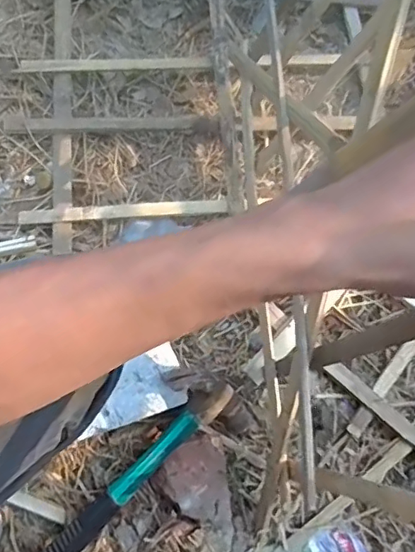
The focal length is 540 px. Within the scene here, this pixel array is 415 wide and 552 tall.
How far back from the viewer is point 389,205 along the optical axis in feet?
0.754

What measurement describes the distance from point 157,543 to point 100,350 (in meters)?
0.409

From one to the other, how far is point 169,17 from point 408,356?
0.563m

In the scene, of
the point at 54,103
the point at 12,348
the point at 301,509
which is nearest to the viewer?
the point at 12,348

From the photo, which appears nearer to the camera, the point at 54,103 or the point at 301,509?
the point at 301,509

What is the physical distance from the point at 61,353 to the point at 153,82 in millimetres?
573

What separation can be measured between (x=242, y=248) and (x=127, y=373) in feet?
1.158

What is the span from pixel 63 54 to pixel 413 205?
0.606 meters

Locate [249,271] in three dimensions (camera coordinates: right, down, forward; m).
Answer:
(0.017, -0.002, 0.236)

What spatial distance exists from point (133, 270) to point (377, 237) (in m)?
0.104

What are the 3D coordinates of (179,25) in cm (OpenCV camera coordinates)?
(-4.2, -36.8, 76.4)

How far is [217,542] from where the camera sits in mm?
585

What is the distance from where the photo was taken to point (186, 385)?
54.2cm

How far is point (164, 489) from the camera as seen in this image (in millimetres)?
575

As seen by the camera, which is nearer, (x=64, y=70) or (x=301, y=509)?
(x=301, y=509)

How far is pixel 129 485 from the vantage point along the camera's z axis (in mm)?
558

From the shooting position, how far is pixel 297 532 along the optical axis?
1.959ft

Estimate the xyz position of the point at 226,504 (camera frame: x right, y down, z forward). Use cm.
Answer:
(1.7, 23.1, 57.2)

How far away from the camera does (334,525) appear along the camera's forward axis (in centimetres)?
60.1

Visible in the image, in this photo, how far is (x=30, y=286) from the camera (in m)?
0.241

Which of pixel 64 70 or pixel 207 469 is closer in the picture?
pixel 207 469

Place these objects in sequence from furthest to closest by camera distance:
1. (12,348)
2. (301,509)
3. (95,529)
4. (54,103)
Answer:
1. (54,103)
2. (301,509)
3. (95,529)
4. (12,348)

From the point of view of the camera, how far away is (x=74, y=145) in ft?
2.227
